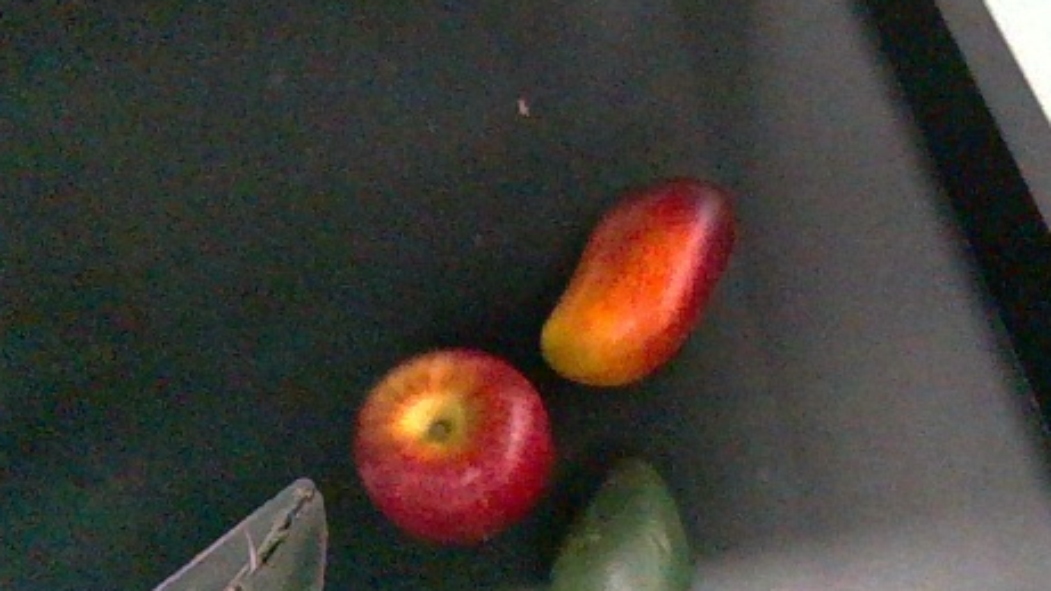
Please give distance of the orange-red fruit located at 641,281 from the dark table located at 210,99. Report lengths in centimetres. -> 31.0 cm
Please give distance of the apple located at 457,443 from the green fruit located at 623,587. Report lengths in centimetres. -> 8.5 cm
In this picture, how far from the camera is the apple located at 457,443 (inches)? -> 14.0 in
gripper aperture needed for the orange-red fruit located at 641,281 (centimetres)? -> 6.2 cm
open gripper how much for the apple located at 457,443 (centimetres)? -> 7.9 cm
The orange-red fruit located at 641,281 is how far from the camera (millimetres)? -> 405 mm
